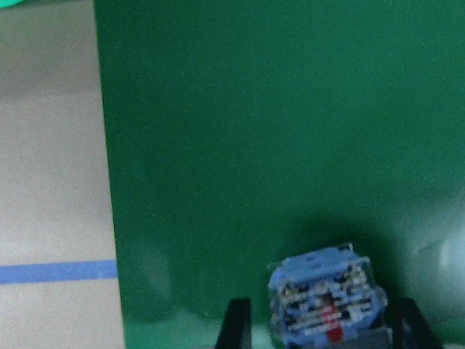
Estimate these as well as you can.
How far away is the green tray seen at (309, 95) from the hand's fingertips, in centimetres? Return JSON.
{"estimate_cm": 8}
